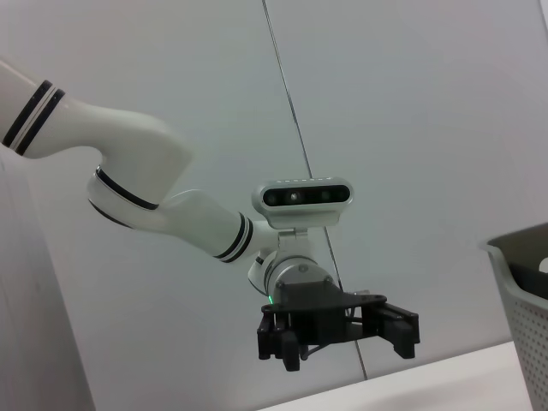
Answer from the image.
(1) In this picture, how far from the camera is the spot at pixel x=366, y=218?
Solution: 75.3 centimeters
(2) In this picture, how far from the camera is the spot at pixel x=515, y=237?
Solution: 54.7 centimeters
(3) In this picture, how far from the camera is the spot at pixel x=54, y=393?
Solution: 190.2 centimeters
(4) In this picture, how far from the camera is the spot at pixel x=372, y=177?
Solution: 75.3 centimeters
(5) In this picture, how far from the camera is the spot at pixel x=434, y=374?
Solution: 71.2 centimeters
